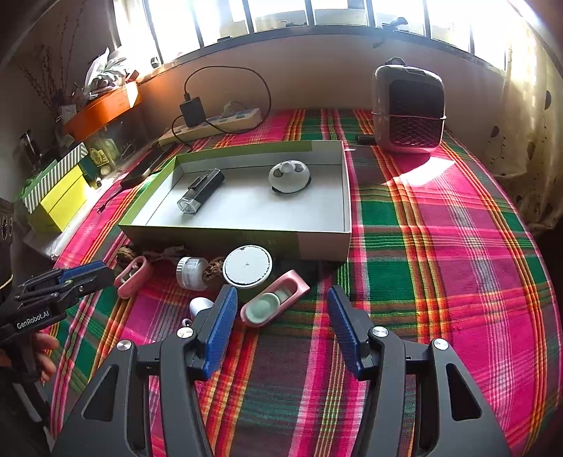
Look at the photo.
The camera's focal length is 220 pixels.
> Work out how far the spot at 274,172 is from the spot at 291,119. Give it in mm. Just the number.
255
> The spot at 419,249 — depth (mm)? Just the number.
160
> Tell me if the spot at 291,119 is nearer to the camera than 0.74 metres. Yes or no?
yes
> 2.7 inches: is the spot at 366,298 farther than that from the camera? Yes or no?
yes
